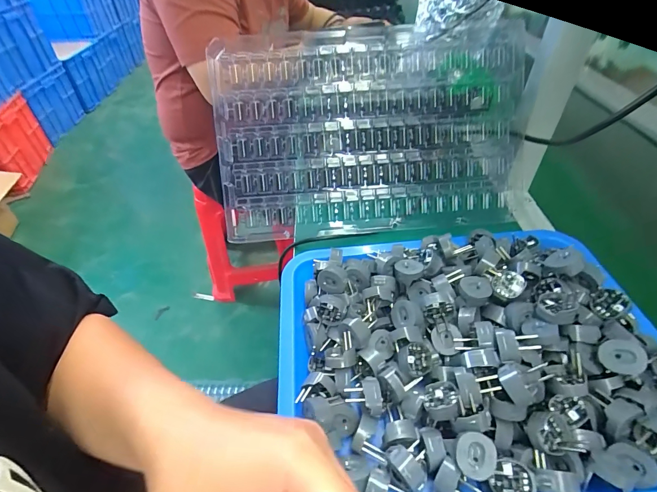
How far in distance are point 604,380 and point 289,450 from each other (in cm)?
25.5

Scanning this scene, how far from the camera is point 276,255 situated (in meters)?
1.409

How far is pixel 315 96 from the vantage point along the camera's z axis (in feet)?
1.410

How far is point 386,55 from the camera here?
41.7 centimetres

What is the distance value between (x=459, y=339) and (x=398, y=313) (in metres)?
0.055

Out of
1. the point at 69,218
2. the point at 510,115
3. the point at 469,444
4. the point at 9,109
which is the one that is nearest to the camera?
the point at 469,444

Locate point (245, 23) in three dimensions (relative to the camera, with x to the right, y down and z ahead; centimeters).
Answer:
(-17.8, -47.5, 75.4)

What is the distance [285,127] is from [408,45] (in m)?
0.175

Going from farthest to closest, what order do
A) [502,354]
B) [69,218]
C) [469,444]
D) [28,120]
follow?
[28,120], [69,218], [502,354], [469,444]

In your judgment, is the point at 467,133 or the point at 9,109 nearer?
the point at 467,133

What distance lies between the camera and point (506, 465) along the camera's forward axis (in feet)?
0.798

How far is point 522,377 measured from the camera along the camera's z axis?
26.3cm

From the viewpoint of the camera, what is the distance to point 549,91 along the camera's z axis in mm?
432

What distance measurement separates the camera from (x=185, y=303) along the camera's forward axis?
1.332 metres

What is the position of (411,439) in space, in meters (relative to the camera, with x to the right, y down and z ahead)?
(0.062, 0.145, 0.266)

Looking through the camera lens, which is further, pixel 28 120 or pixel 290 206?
pixel 28 120

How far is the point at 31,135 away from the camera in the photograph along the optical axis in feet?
6.791

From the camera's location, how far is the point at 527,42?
0.422m

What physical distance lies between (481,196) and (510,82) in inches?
5.66

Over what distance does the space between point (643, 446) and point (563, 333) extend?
85mm

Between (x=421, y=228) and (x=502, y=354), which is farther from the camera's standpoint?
(x=421, y=228)

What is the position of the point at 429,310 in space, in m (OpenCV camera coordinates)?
(0.092, 0.058, 0.320)

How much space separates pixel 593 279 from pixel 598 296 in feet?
0.067
